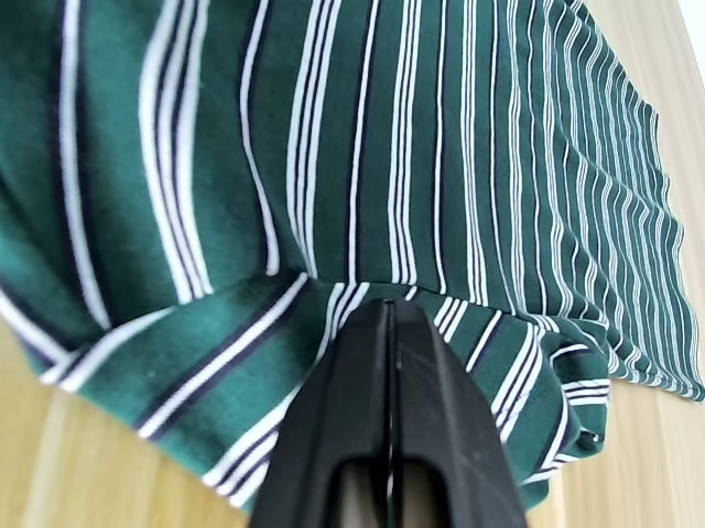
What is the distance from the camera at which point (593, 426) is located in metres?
0.155

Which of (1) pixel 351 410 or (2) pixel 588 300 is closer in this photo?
(1) pixel 351 410

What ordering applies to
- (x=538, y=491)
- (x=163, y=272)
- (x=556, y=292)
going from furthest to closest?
(x=556, y=292) > (x=538, y=491) > (x=163, y=272)

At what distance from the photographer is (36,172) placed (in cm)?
7.2

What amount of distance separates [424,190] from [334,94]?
0.168 ft

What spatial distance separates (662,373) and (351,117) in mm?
319

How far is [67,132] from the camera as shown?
0.247 feet

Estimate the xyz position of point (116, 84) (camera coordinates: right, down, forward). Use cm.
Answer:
(-6.0, -4.9, 8.1)

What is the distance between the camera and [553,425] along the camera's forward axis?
13.0 cm

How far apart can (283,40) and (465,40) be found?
4.97 inches

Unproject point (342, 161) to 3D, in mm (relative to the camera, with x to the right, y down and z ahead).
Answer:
(-8, -44, 120)

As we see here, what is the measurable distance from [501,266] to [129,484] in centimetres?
16.1

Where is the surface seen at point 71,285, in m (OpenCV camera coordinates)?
(-0.064, 0.000, 0.074)

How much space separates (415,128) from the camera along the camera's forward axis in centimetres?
14.6

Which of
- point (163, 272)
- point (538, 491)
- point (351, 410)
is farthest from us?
point (538, 491)

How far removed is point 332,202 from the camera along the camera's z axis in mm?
115

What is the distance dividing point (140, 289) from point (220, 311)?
19mm

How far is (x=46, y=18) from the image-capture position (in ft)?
0.239

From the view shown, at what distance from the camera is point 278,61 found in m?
0.109

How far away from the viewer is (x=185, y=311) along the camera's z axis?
8.4cm

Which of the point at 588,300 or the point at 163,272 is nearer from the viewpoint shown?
the point at 163,272

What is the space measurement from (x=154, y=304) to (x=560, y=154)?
26.2cm

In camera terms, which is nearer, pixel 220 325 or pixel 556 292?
pixel 220 325
